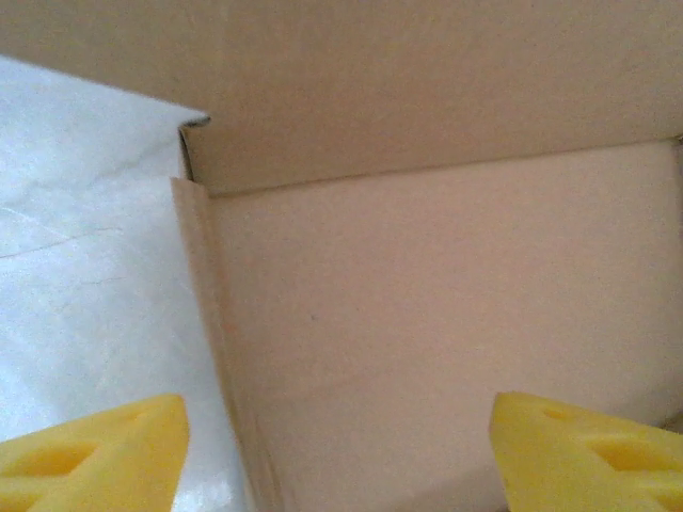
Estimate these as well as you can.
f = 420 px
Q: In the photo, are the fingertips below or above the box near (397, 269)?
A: In the photo, the fingertips are below the box near (397, 269).
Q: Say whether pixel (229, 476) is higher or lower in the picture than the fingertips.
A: In the picture, pixel (229, 476) appears lower than the fingertips.
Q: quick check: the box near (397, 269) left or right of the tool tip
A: Compared with the jaws, the box near (397, 269) is off to the right.
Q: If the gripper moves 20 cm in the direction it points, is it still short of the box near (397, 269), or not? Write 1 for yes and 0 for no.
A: 0
